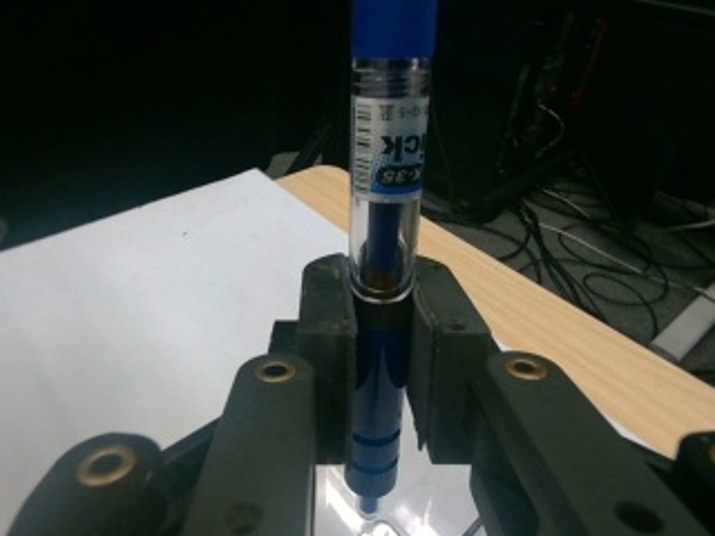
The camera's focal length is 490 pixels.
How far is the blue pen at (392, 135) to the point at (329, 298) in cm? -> 3.0
